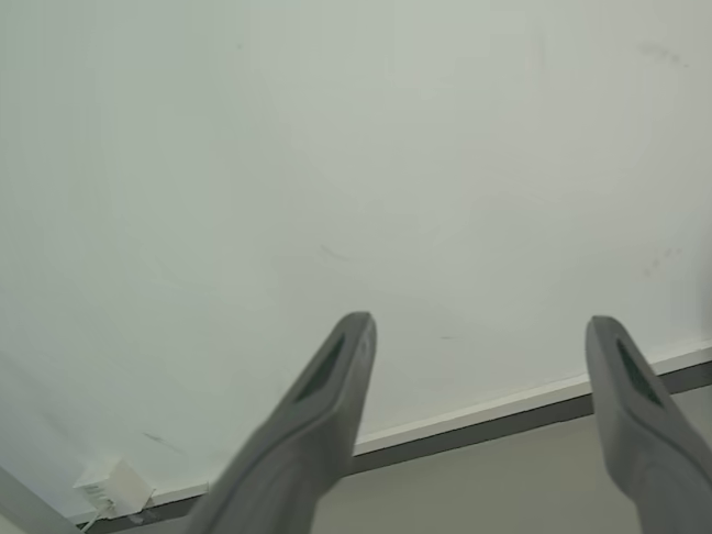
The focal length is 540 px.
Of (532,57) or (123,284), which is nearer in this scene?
(532,57)

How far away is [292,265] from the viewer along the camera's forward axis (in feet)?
2.35

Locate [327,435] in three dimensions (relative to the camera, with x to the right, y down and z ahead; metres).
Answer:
(-0.004, 0.026, 0.086)

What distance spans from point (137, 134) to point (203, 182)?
84 millimetres

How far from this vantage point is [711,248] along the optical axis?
1.776ft

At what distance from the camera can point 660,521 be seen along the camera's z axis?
0.205 ft

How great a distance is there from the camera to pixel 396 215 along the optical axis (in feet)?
2.09

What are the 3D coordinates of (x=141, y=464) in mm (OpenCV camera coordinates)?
(-369, 347, 1025)

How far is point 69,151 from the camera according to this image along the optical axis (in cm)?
71.9

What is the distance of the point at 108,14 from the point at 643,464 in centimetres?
68.0

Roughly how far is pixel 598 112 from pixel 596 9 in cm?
9.5

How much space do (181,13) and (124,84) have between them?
109 mm

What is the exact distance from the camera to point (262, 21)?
0.57 meters

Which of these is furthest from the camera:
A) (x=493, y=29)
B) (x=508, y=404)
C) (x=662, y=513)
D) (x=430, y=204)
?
(x=508, y=404)

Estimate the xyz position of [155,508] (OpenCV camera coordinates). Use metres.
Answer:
(-0.355, 0.436, 1.042)

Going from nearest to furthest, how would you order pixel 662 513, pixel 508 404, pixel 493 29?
pixel 662 513
pixel 493 29
pixel 508 404

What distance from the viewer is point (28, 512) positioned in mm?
889

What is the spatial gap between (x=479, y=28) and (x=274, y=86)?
22.3 centimetres

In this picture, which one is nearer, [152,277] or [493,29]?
[493,29]

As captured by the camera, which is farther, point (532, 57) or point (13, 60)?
point (13, 60)

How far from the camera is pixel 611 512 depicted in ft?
1.87

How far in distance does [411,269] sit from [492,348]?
15.7cm

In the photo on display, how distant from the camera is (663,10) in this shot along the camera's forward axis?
0.45m
